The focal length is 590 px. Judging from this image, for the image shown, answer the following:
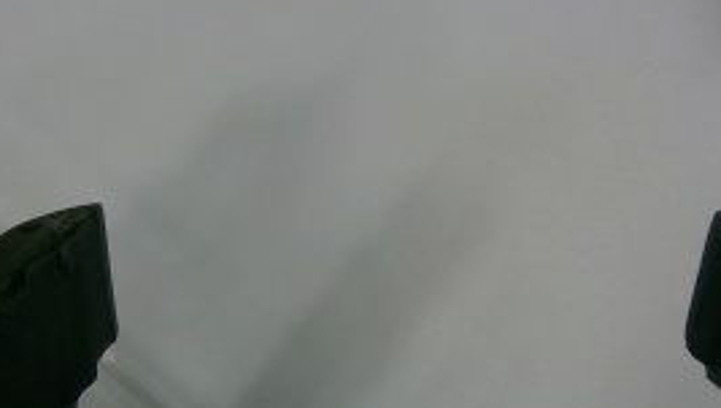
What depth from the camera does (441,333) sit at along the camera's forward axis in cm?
23.8

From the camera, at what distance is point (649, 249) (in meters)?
0.258

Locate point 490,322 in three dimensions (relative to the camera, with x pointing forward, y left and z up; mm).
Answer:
(241, -53, -49)

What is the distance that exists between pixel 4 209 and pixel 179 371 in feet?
0.339

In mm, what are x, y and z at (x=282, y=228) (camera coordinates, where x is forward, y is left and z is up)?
(248, 33, -10)

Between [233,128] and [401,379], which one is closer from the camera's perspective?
[401,379]

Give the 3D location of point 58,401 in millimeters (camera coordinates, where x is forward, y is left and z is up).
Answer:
(74, 39, -25)

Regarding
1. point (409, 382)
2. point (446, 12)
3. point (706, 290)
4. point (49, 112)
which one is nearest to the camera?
point (706, 290)

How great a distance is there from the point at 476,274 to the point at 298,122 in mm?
103

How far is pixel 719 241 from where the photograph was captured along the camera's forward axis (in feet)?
0.277

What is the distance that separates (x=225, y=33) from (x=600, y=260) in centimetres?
20.0

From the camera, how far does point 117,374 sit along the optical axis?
8.79 inches

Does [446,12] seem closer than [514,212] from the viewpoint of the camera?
No

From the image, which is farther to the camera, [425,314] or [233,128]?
[233,128]

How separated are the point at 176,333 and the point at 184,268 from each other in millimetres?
27

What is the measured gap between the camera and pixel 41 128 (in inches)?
10.06

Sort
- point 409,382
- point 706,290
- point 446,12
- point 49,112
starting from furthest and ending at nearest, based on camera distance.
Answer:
1. point 446,12
2. point 49,112
3. point 409,382
4. point 706,290

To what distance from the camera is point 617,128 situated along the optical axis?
0.277 meters

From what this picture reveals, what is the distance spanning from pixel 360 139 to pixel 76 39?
0.468 ft

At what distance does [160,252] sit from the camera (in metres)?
0.241

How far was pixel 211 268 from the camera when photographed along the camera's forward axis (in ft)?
0.789

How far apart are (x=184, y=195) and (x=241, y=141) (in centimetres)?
3.5

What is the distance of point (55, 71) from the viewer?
0.265 meters
